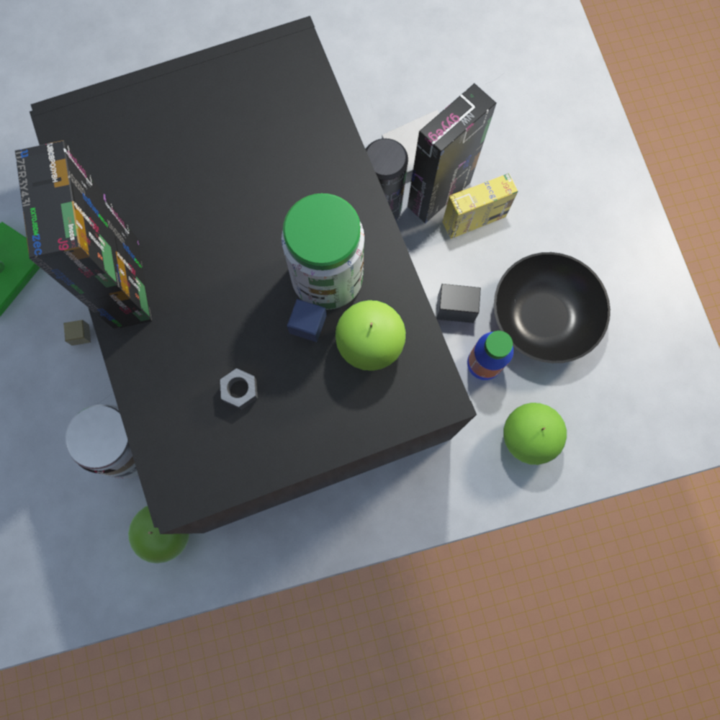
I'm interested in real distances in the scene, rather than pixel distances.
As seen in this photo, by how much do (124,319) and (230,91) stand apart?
27.7cm

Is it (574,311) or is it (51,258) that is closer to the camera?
(51,258)

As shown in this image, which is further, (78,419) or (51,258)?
(78,419)

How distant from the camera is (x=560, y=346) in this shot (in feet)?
2.925

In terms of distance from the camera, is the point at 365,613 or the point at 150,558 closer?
the point at 150,558

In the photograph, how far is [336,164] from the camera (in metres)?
0.746

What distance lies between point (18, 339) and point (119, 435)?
242 millimetres

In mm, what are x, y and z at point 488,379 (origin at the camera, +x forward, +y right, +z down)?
(889, 161, 25)

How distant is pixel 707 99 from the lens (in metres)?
1.840

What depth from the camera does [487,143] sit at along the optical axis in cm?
96.7

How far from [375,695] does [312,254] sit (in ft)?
3.972

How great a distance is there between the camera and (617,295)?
91.7 centimetres

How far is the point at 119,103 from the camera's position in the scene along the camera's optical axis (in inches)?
29.98

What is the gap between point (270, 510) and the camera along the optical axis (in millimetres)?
852

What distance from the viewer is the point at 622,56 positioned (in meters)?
1.868

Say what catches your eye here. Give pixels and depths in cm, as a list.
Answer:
- cube (77, 333): 87.7 cm
- block (307, 320): 67.6 cm

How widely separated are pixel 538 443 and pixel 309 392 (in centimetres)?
28.5

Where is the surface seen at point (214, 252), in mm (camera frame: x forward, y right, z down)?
(722, -147, -109)
